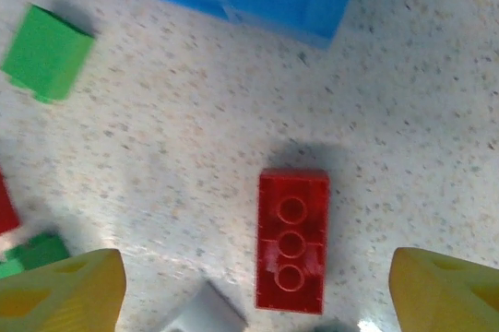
end effector tip to the long red brick at (291, 240) distance (m) ... 0.08
